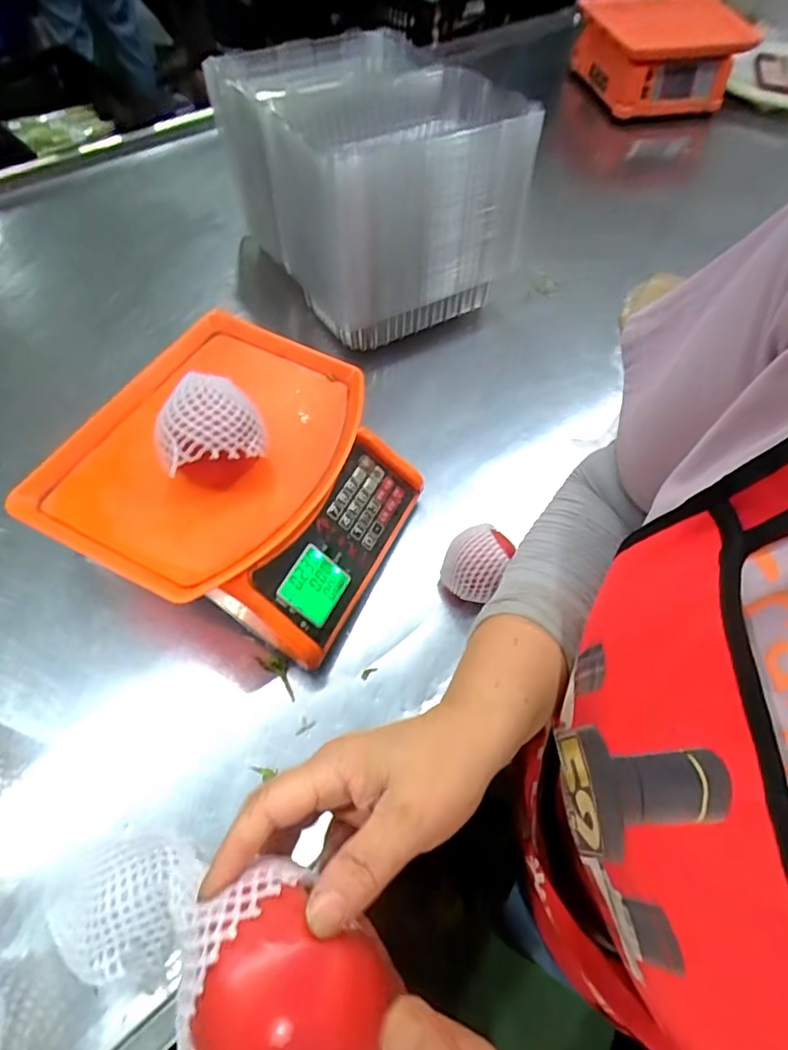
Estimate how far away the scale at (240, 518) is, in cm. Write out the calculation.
Opposite edges: (70, 434), (364, 594)
Physical span ≈ 33.0 cm
Apparent span = sqrt((364 - 70)^2 + (594 - 434)^2) = 335 px
Focal length ≈ 550 px
Depth = focal length * physical span / apparent span = 550 * 33.0 / 335 = 54.2 cm
